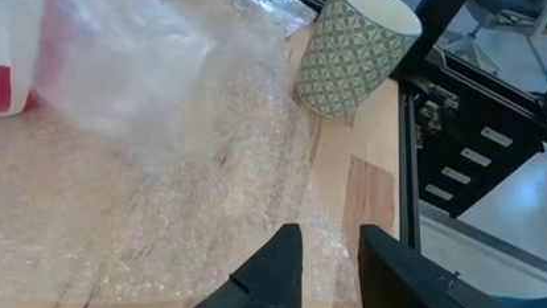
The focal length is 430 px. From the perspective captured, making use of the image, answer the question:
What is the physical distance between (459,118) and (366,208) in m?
0.306

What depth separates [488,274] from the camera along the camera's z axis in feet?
5.147

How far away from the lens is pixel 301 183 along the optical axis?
34.0 centimetres

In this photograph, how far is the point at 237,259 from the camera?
10.67 inches

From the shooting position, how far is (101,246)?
0.243 m

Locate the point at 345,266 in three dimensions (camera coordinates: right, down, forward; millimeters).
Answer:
(52, 80, 300)

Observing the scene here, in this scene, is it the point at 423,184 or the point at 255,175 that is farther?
the point at 423,184

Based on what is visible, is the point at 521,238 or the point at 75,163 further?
the point at 521,238

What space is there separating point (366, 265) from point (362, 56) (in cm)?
27.8

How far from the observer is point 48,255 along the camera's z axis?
0.753 feet

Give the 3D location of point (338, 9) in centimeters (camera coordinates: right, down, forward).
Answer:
(5.3, -11.5, 34.4)

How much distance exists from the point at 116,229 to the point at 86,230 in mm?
16

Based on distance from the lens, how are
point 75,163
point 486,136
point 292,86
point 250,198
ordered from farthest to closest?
point 486,136 → point 292,86 → point 250,198 → point 75,163

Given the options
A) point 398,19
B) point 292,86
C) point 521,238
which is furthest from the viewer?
point 521,238

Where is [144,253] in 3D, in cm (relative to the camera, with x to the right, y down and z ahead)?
(-7.5, 5.8, 25.1)

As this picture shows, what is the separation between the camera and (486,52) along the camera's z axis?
2891 millimetres

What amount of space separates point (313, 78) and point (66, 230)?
9.42 inches

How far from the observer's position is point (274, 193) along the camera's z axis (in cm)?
32.1

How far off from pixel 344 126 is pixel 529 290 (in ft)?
5.271

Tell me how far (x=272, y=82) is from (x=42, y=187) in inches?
8.95

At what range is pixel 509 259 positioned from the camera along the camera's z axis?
1674 mm

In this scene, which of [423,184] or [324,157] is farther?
[423,184]

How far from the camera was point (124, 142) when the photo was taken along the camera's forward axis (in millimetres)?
301
